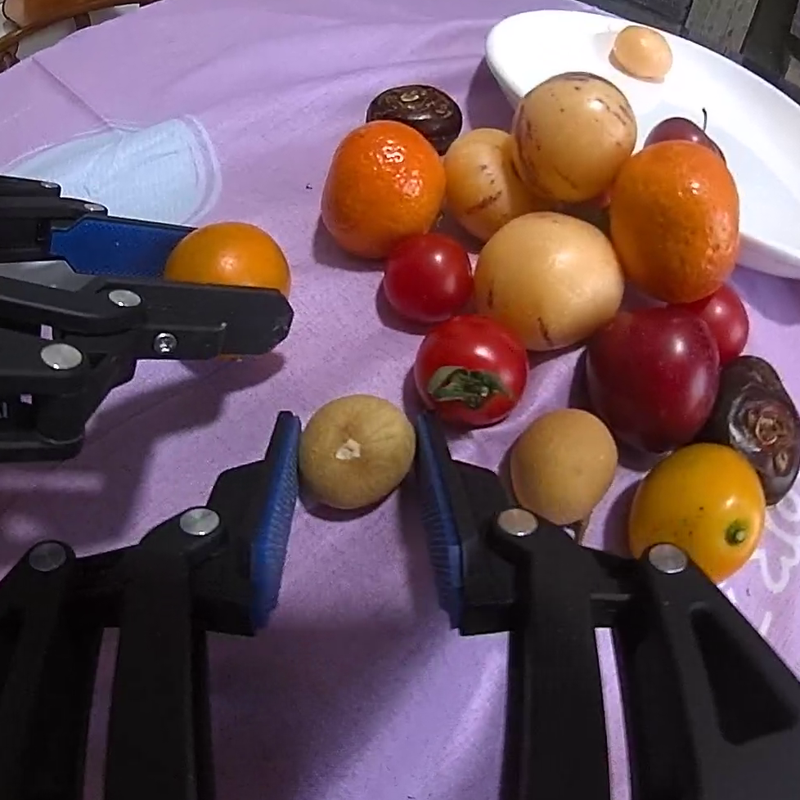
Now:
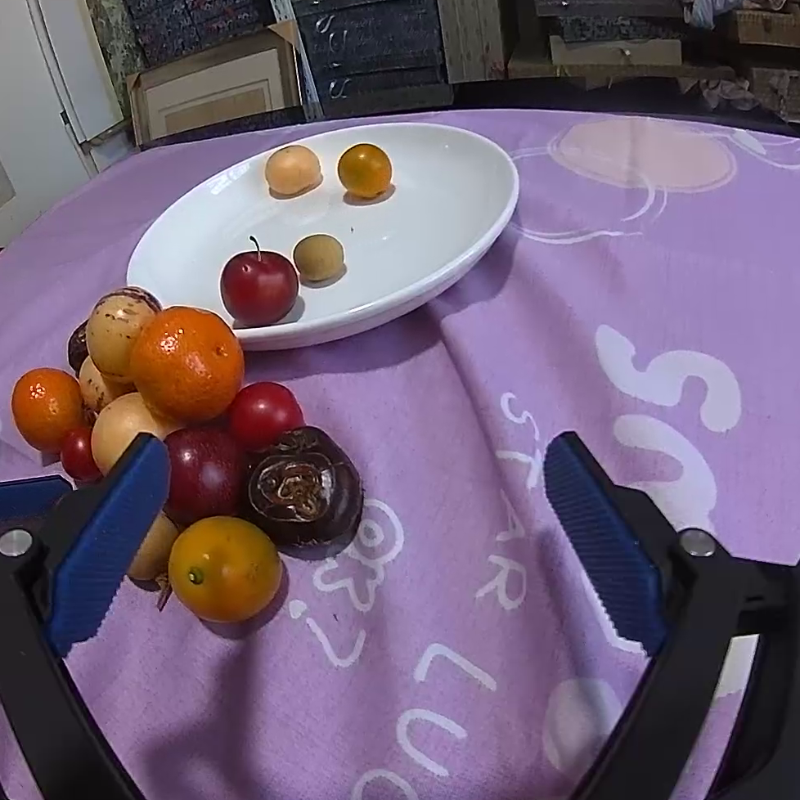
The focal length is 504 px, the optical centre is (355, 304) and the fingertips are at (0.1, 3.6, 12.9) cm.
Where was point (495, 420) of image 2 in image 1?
out of view
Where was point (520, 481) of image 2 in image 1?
out of view
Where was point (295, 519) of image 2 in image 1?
[769, 472]
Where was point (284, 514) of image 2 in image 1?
[767, 466]
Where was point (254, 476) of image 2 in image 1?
[738, 403]
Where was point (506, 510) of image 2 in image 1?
out of view
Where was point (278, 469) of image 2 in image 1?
[760, 405]
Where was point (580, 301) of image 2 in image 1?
out of view
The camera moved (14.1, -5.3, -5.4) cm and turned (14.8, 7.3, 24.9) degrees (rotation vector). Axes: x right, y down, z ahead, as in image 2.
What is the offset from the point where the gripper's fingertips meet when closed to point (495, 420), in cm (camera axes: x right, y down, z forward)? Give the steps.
Match in image 1: out of view, so can't triangulate
Depth ≈ 17.7 cm
Right of the camera ≈ 5.1 cm
Down from the camera ≈ 4.3 cm
From the fingertips = (right, down, depth) − fingertips = (5.1, 4.3, 17.7) − (0.1, 3.6, 12.9) = (5.0, 0.7, 4.8) cm
Between the fingers? no
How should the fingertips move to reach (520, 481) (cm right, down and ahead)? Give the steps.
Match in image 1: out of view, so can't triangulate
Depth ≈ 15.3 cm
Right of the camera ≈ 5.5 cm
Down from the camera ≈ 5.9 cm
From the fingertips = (right, down, depth) − fingertips = (5.5, 5.9, 15.3) − (0.1, 3.6, 12.9) = (5.4, 2.3, 2.4) cm
Between the fingers? no
